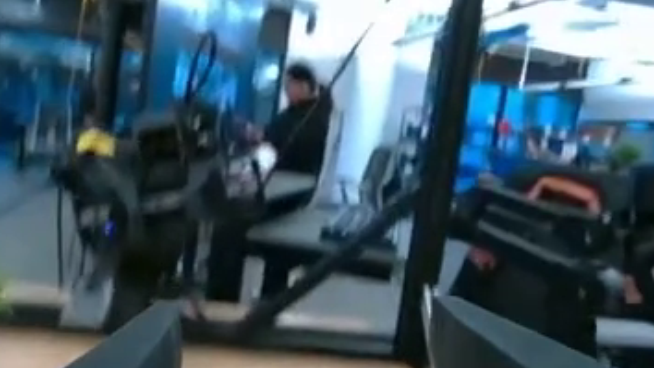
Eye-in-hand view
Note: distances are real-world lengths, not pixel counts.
Straight-line distance, point (x=82, y=287) to point (x=339, y=267): 34 cm.
Comparing how far point (x=19, y=28) and point (x=82, y=287) are from the camera, the nearer is point (x=82, y=287).
Point (x=381, y=341) appears at a camera distance of 80 cm.
Of the pair point (x=339, y=267) and point (x=139, y=167), the one farther out is point (x=339, y=267).
Measured from the camera, point (x=248, y=291) is 124 cm away.
The actual distance between point (x=363, y=280) and point (x=248, y=291) is close to 27 cm.
